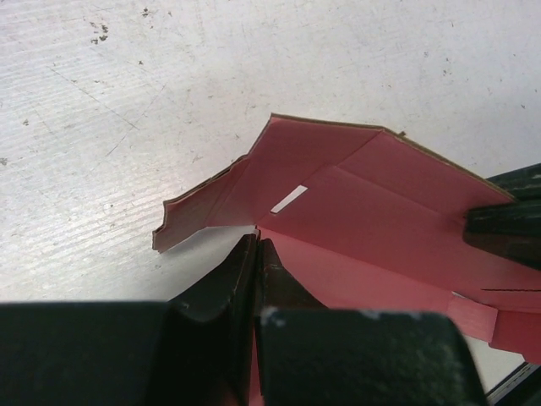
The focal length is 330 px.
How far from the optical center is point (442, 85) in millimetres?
222

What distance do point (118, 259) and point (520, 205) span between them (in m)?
0.151

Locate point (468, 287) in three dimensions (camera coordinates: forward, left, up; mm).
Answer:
(171, -104, -42)

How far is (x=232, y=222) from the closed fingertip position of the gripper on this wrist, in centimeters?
1.9

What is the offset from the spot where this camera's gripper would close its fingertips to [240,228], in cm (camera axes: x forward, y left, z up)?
(1.7, 0.9, 0.6)

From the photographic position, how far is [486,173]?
0.221 meters

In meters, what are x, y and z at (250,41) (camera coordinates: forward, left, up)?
(0.185, 0.010, 0.093)

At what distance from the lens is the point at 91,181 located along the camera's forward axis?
15.0 centimetres

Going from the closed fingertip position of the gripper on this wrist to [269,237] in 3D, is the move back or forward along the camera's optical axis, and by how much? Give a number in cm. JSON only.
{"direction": "forward", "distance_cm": 1.9}

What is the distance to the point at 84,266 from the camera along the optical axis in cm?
14.5

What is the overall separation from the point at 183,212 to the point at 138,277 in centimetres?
5.0

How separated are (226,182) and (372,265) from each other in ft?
0.337

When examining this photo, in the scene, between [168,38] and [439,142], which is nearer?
[168,38]

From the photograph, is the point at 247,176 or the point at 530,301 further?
the point at 530,301

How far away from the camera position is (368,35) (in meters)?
0.210

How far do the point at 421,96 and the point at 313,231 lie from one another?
128 millimetres

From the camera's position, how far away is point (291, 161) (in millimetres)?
105

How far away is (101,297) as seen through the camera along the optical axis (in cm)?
14.5

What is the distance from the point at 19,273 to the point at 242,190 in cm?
10.0

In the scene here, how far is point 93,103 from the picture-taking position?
15.6 centimetres

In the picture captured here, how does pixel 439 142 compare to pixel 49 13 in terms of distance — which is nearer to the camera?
pixel 49 13

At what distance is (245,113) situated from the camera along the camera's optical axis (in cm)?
17.7

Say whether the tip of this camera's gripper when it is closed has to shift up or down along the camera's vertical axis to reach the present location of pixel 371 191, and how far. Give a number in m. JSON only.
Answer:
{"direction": "up", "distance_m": 0.022}

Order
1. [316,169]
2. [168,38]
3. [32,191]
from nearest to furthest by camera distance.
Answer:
[316,169]
[32,191]
[168,38]

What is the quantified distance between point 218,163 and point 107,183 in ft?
0.172

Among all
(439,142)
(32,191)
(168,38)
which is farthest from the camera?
(439,142)

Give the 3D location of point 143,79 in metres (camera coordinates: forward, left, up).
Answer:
(0.164, 0.062, 0.063)
